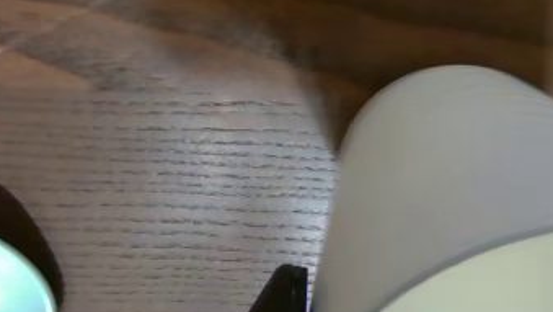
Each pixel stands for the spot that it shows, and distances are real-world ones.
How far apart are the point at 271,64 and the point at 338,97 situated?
0.064ft

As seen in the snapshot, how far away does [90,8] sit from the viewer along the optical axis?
0.125 meters

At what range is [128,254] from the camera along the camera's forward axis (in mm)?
157

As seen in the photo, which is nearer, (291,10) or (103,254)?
(291,10)

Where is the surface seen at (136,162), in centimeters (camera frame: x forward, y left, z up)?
(14.4, 3.7, -0.1)

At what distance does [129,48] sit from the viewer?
0.130 meters

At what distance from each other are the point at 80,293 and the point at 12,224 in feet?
0.094

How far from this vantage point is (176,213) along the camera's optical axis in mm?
151

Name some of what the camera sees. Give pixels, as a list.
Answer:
- white cup (547, 237)

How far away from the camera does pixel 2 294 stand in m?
0.149

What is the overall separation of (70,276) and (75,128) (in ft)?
0.156

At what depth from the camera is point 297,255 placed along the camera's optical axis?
0.158 metres

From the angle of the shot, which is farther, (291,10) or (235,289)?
(235,289)

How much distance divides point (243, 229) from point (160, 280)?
30mm

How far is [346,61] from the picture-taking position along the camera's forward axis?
0.132 metres

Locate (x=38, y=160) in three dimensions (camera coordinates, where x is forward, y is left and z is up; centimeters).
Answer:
(14.3, 6.2, -0.1)

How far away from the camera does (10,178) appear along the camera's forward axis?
14.5cm
